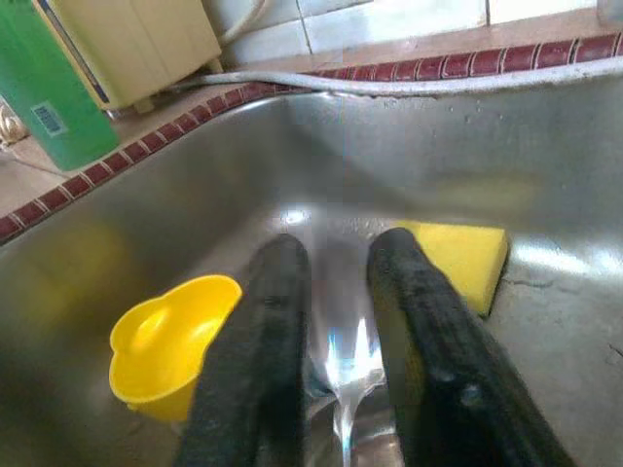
- Looking at this photo, what's the depth of the spot at pixel <115, 197>? A rough figure will do. Answer in a sentence.
- The z-distance from the camera to the spot at pixel <115, 197> is 33 centimeters.
- The spot at pixel <493, 37> — depth? A rough figure will do. Answer in a sentence.
- Measured from the camera, the spot at pixel <493, 37> is 28 centimeters away.
- need distance the spot at pixel <570, 205> to the spot at pixel <493, 37>
A rough figure will do. Answer in a sentence.
- The straight-line distance between the spot at pixel <570, 205> and the spot at pixel <493, 37> is 13 centimeters.
- What's the depth of the spot at pixel <278, 47> in this frame? A rough figure will do. Answer in a sentence.
- The image puts the spot at pixel <278, 47> at a depth of 45 centimeters.
- From where the camera is, is the spot at pixel <241, 222> the more distant one compared to the spot at pixel <570, 205>?
- yep
- I'd like to know which is nearer the camera: the spot at pixel <359, 38> or the spot at pixel <397, 91>. Answer in a sentence.
- Comparing the spot at pixel <359, 38> and the spot at pixel <397, 91>, the smaller distance from the camera belongs to the spot at pixel <397, 91>.
- How far apart, point to point, are the spot at pixel <359, 38> and the spot at pixel <115, 197>? A rough figure will do. Answer in a sentence.
- Measured point to point, the spot at pixel <359, 38> and the spot at pixel <115, 197> are 27 centimeters apart.
- distance the spot at pixel <278, 47> and the spot at pixel <241, 222>
A rough figure will do. Answer in a sentence.
- From the spot at pixel <278, 47> to the spot at pixel <241, 222> it is 21 centimeters.
